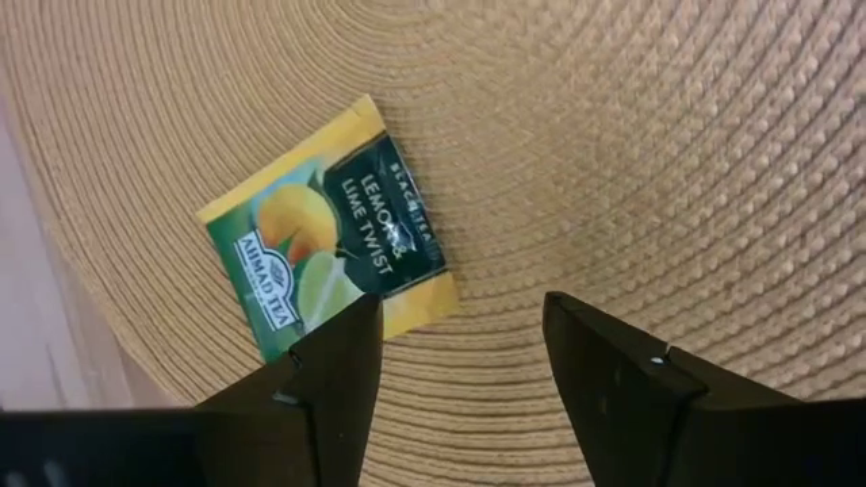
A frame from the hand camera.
Query: How far left or right of the fingertips is the yellow-green sachet at 328,249? A rough figure will do.
Result: left 42mm
Query: In the direction the fingers point, how far is the yellow-green sachet at 328,249 ahead of the jaws? A rough figure will do.
Result: approximately 32mm
